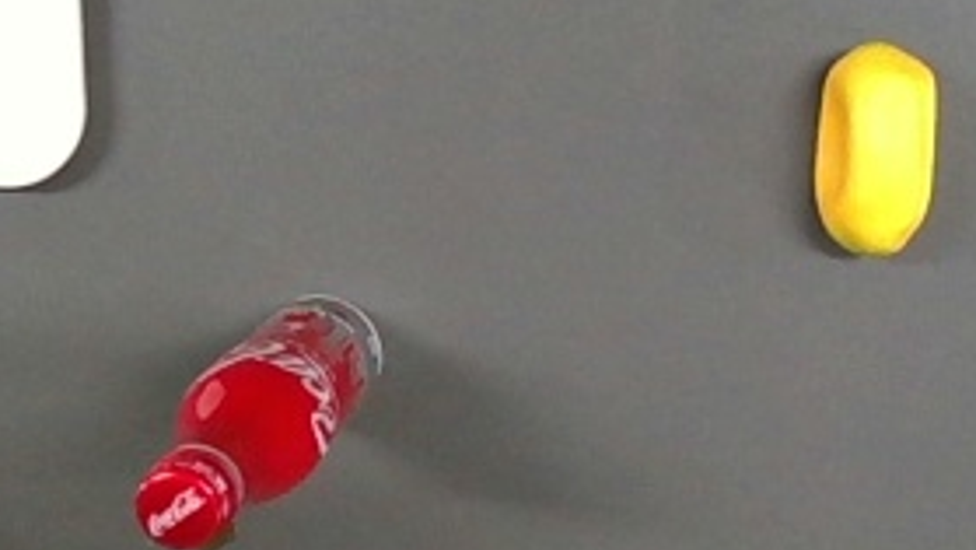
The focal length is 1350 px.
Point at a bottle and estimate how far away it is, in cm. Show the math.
Pixel: (264, 411)
Endpoints: (204, 373), (306, 474)
Size in the image = sqrt((306 - 204)**2 + (474 - 373)**2) = 144 px
Physical size ~ 5.1 cm
Depth = focal length * physical size / size in the image = 1350 * 5.1 / 144 = 47.8 cm
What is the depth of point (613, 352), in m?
0.582
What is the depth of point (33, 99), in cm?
55.9
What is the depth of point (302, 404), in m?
0.476
